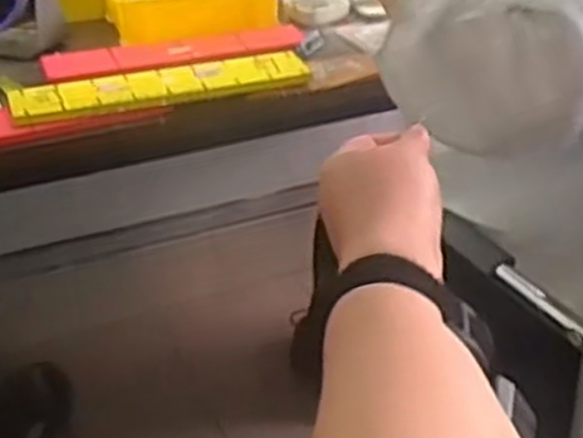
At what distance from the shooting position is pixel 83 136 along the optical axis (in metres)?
1.05

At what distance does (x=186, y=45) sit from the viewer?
47.65 inches

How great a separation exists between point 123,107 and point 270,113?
18.0 centimetres

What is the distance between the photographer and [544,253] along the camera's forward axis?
855 mm

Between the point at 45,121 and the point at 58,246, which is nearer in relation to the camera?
the point at 45,121

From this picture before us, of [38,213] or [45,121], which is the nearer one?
[45,121]

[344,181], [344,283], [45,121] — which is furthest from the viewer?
[45,121]

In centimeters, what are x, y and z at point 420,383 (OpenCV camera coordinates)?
(4.7, 6.0, 33.0)

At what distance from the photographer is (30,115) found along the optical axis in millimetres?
1021

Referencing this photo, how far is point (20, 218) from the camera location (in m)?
1.51

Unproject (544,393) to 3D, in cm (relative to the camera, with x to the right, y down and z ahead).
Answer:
(23.9, 16.5, 84.4)

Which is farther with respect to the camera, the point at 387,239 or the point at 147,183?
the point at 147,183

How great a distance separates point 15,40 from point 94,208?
416 mm

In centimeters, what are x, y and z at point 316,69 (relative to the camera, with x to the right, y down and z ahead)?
(3.1, -18.5, 112.5)

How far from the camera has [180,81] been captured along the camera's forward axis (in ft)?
3.57

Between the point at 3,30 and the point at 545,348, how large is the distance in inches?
33.48

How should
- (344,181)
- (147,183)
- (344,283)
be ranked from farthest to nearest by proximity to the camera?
(147,183)
(344,181)
(344,283)

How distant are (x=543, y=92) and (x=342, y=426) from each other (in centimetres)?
48.5

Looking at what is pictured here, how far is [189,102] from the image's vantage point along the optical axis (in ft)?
3.49

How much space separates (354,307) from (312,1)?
1.01 meters

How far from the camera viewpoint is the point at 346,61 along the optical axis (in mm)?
1163

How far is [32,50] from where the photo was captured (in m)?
1.23

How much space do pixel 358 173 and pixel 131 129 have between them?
26.07 inches
